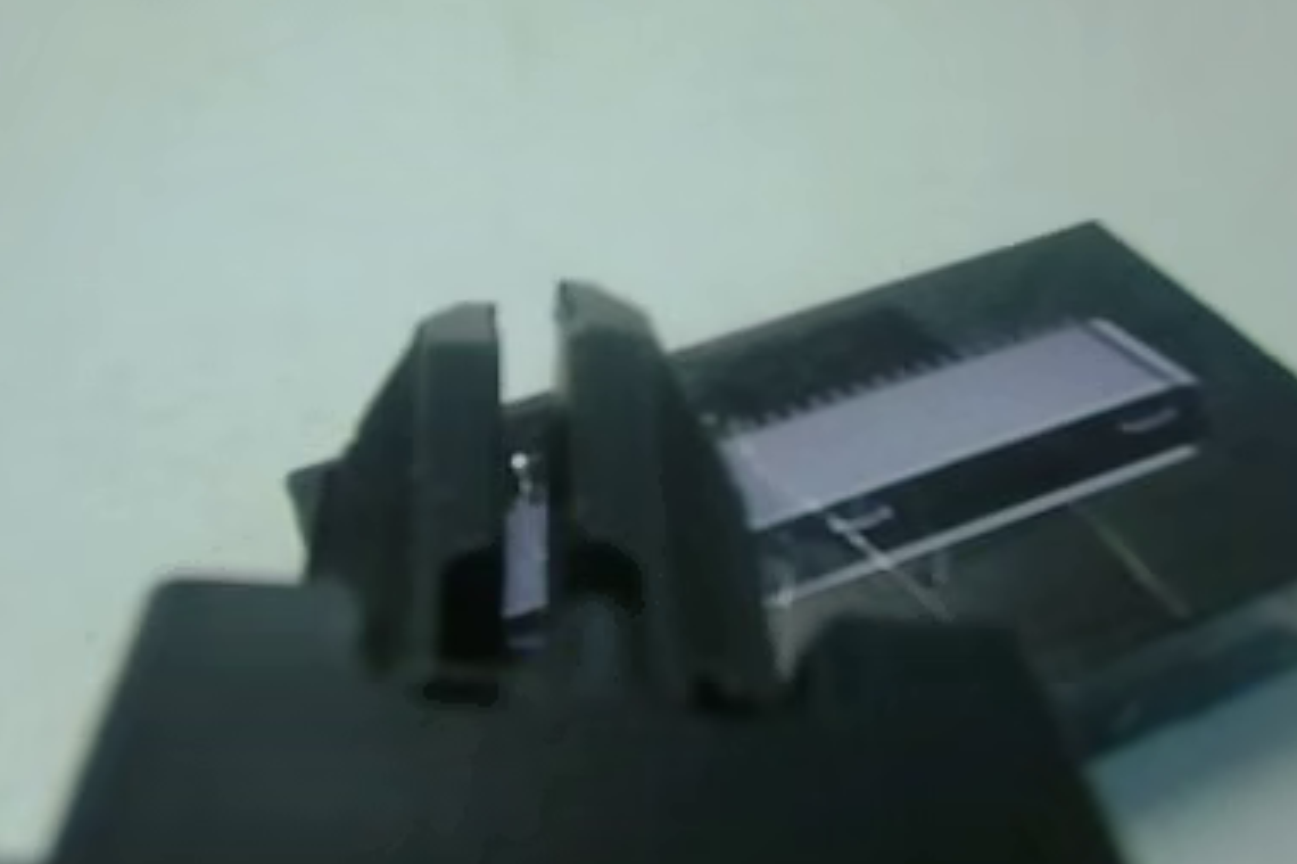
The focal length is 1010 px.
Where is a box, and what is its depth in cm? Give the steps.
Location: (1029, 435)
Edges: (1000, 253), (1168, 719)
Size in pixels = sqrt((1168 - 1000)**2 + (719 - 253)**2) = 495 px
Actual size ~ 5.9 cm
Distance = focal length * actual size / size in pixels = 1010 * 5.9 / 495 = 12.0 cm
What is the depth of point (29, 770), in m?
0.11
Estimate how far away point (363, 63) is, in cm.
21.1
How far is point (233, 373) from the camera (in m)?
0.15
